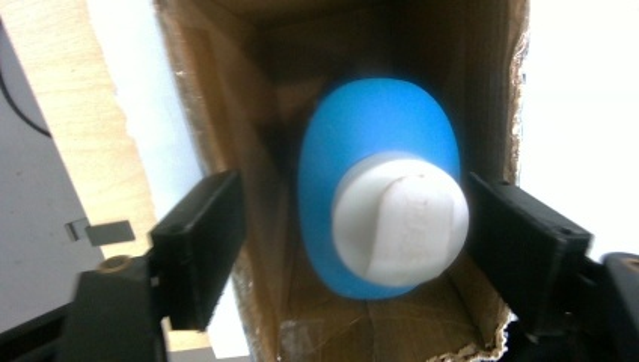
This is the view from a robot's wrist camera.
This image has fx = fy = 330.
Carrying the box at pixel (244,80) to the white cap at pixel (400,207) means a horizontal move to the right in the frame.
The depth of the box at pixel (244,80) relative to the white cap at pixel (400,207), from the camera's perspective: farther.
In image terms, the vertical direction the box at pixel (244,80) must move to reach the white cap at pixel (400,207) is down.
